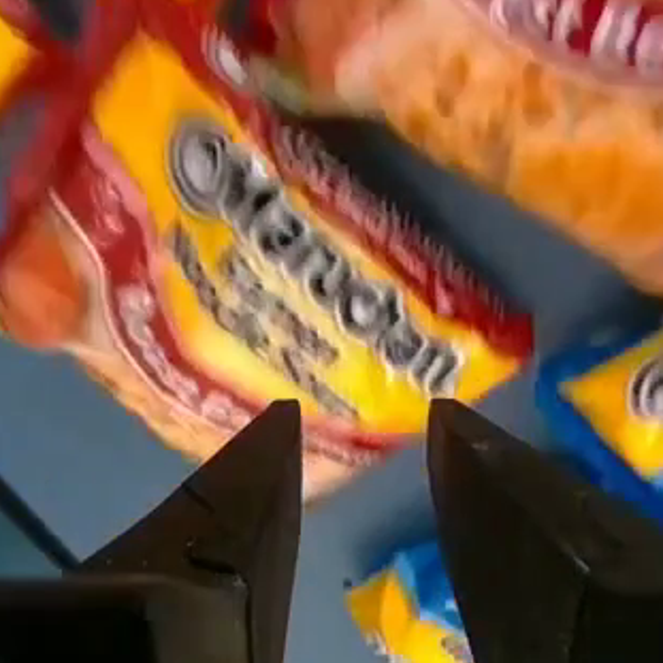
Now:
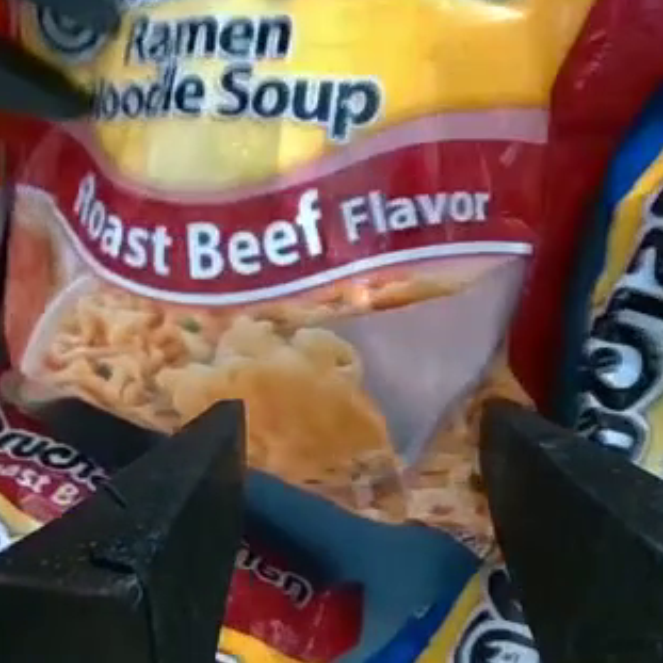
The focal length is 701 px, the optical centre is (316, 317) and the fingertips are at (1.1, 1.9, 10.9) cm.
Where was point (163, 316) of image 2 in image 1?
[540, 74]
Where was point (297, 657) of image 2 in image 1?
[499, 353]
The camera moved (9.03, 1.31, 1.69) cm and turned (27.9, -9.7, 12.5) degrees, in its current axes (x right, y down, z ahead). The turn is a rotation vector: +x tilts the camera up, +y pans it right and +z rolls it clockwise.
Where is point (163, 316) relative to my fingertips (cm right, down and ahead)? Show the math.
In image 1: (540, 74)
Lens distortion: small
With the camera's turn undone = (540, 74) rotated by (-27.9, 9.7, -12.5) degrees = (639, 363)
Shift in x = 639 - 163 = 476 px
Pixels from centre = 639 - 316 = 323 px
Depth = (focal length * move right - pixels from centre * move ahead) / shift = (701 * 9.03 - 323 * 1.69) / 476 = (6330.03 - 545.87) / 476 = 5784.16 / 476 = 12.2 cm
Right of the camera = (x - centre x) * depth / focal length = (163 - 316) * 12.2 / 701 = -2.7 cm
Down from the camera = (y - centre y) * depth / focal length = (316 - 317) * 12.2 / 701 = 0.0 cm
From the fingertips = (right, down, depth) - fingertips = (-2.7, 0.0, 12.2) - (1.1, 1.9, 10.9) = (-3.8, -1.9, 1.3) cm
If I closed now, would that point be between the fingertips? no
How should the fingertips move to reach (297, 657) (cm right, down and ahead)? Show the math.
In image 1: (499, 353)
Lens distortion: small
With the camera's turn undone = (499, 353) rotated by (-27.9, 9.7, -12.5) degrees = (721, 680)
Shift in x = 721 - 297 = 424 px
Pixels from centre = 721 - 316 = 405 px
Depth = (focal length * move right - pixels from centre * move ahead) / shift = (701 * 9.03 - 405 * 1.69) / 424 = (6330.03 - 684.45) / 424 = 5645.58 / 424 = 13.3 cm
Right of the camera = (x - centre x) * depth / focal length = (297 - 316) * 13.3 / 701 = -0.4 cm
Down from the camera = (y - centre y) * depth / focal length = (657 - 317) * 13.3 / 701 = 6.5 cm
From the fingertips = (right, down, depth) - fingertips = (-0.4, 6.5, 13.3) - (1.1, 1.9, 10.9) = (-1.5, 4.6, 2.4) cm
If I closed now, would that point be between the fingertips? no
